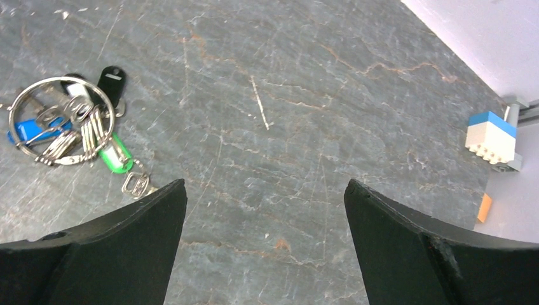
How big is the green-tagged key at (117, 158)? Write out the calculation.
Physical span ≈ 3.2 cm
Opposite edges: (107, 145), (128, 171)
Span in the image = √((128 - 107)² + (171 - 145)²) = 33 px
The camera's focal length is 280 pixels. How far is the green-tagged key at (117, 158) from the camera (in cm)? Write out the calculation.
Distance = focal length · physical span / span in the image = 280 · 3.2 / 33 = 27.2 cm
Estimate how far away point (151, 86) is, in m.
0.29
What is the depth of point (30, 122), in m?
0.25
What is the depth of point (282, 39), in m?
0.36
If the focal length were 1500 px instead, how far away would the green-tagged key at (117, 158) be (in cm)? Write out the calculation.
Distance = focal length · physical span / span in the image = 1500 · 3.2 / 33 = 145.5 cm
